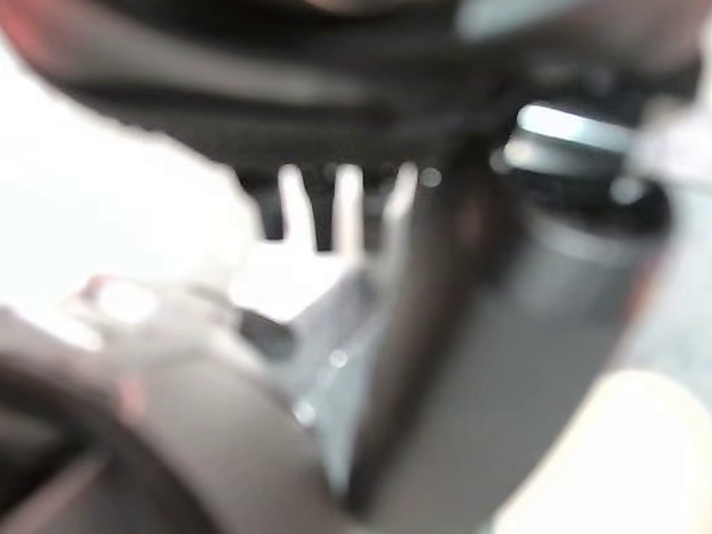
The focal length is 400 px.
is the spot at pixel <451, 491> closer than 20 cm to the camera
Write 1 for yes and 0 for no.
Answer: 1
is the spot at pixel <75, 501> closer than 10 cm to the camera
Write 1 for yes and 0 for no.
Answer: 1
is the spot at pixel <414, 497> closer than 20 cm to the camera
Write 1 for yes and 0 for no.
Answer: 1
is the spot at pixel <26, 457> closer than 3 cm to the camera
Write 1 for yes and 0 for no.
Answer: 0
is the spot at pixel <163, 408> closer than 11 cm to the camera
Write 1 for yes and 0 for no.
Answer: 1
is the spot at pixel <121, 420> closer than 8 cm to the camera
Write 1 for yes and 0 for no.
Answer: 1
